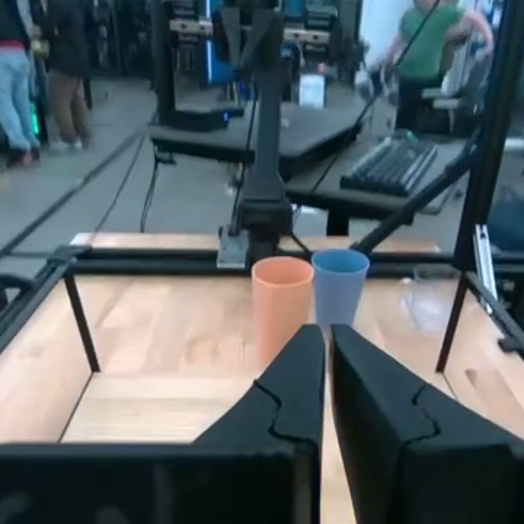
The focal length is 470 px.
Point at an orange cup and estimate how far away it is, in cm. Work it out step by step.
Position in the image: (281, 291)
Edges: (253, 309), (309, 309)
Apparent size = 309 - 253 = 56 px
Physical size ≈ 6.9 cm
Distance from the camera = focal length · physical size / apparent size = 470 · 6.9 / 56 = 57.9 cm
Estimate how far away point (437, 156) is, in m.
1.272
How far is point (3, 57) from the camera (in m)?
3.793
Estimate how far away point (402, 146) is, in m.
1.365
